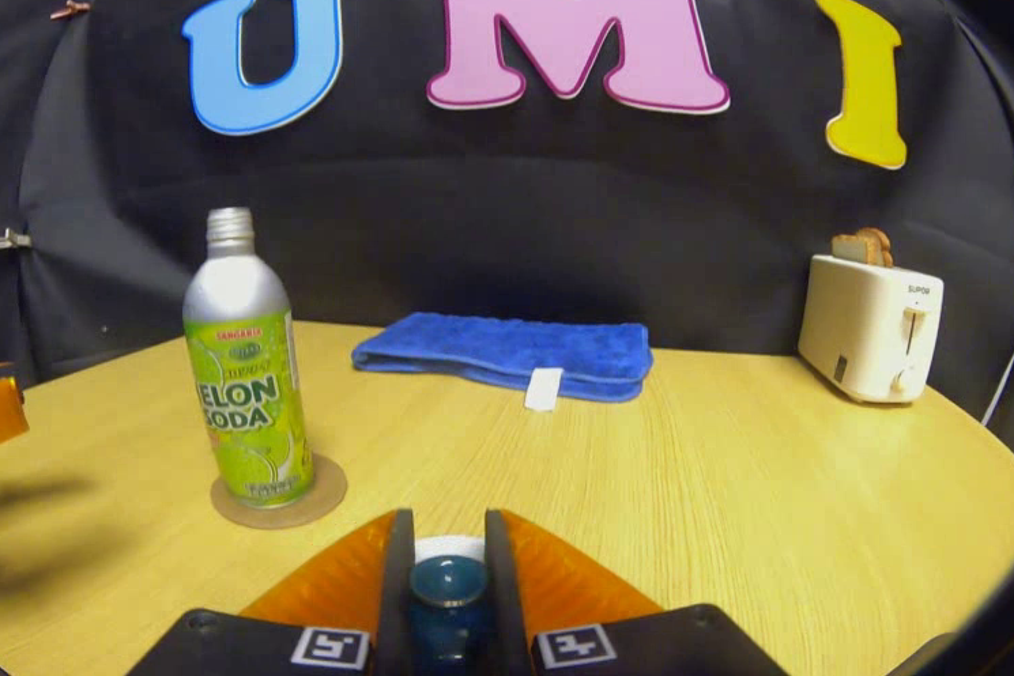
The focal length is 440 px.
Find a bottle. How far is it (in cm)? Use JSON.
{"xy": [234, 298], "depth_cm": 20.7}
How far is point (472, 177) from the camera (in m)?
0.543
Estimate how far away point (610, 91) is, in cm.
43.0
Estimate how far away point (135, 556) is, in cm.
17.4
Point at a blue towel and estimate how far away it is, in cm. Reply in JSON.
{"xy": [482, 348], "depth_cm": 53.3}
